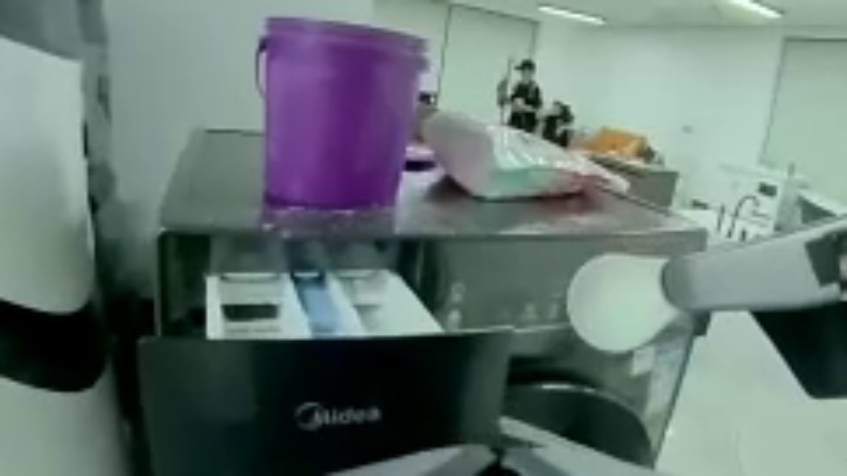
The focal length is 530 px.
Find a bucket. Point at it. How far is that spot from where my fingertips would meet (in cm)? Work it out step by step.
Where the fingertips would meet: at (525, 427), depth ≈ 11.0 cm
Bucket: at (334, 85), depth ≈ 44.5 cm
Ahead = object depth − fingertip depth = 44.5 − 11.0 = 33.5 cm
Right of the fingertips ≈ -14.3 cm
Down from the fingertips ≈ -14.0 cm
Total distance = √(ahead² + right² + down²) = √(33.5² + (-14.3)² + (-14.0)²) = 39.0 cm
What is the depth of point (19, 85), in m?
0.41
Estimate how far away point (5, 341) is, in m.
0.41
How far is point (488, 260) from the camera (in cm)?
46.0
